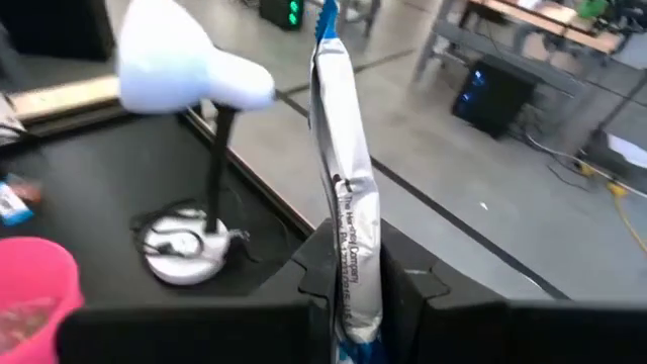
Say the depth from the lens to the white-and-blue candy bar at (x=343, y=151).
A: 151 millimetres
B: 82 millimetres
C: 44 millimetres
B
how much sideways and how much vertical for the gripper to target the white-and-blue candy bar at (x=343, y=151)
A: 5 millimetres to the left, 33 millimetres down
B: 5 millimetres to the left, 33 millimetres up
B
